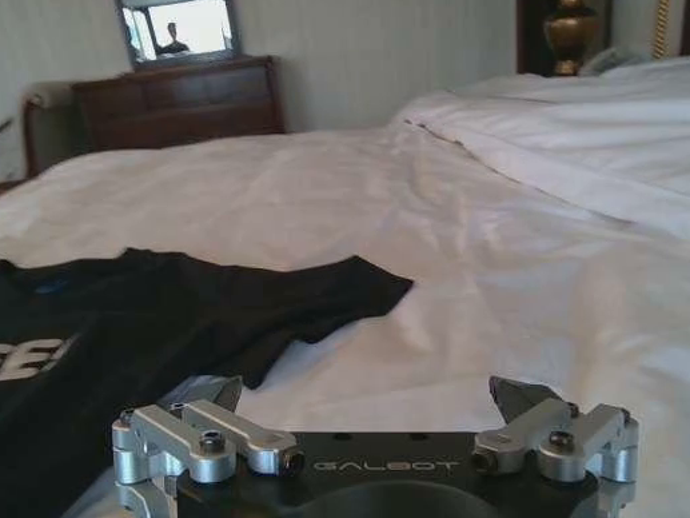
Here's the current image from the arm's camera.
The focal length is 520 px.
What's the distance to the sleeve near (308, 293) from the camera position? Close to 46.4 centimetres.
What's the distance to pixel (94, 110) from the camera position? Close to 297.8 centimetres.
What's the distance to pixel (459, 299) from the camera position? Close to 41.9 centimetres.
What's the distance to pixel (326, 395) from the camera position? Close to 33.3 centimetres.
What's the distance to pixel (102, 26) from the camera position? Close to 325.8 centimetres.
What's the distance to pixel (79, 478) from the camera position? Close to 29.3 centimetres.
